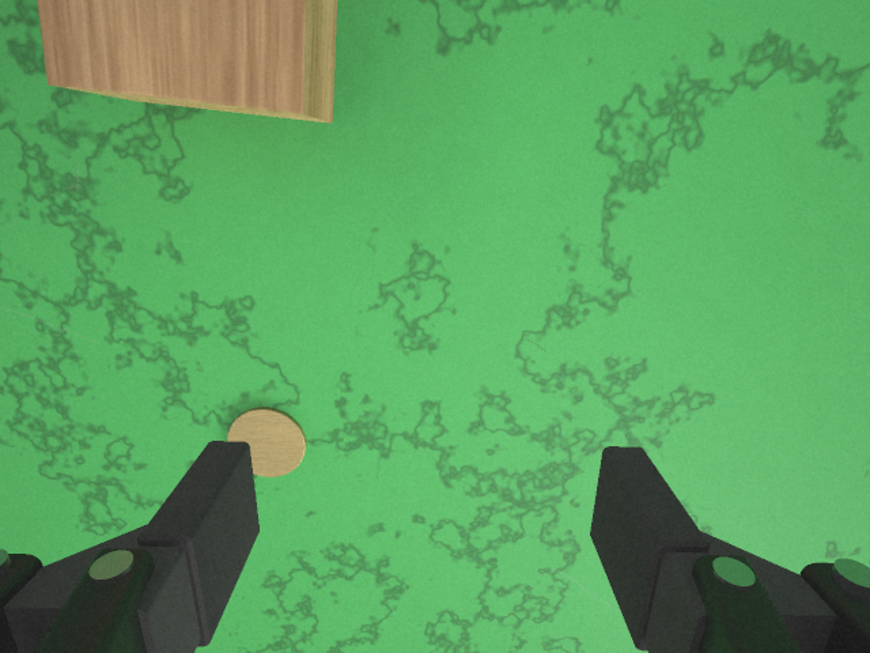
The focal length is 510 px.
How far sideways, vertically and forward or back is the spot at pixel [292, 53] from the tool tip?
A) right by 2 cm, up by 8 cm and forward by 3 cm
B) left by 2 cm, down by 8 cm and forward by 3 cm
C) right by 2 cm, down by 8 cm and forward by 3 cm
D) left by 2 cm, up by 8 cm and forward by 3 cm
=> D
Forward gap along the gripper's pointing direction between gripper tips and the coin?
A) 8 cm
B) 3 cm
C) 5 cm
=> C
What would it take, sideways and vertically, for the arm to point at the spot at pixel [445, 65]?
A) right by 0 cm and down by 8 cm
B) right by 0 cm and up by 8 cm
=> B
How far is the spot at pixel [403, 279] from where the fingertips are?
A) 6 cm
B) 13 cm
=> A
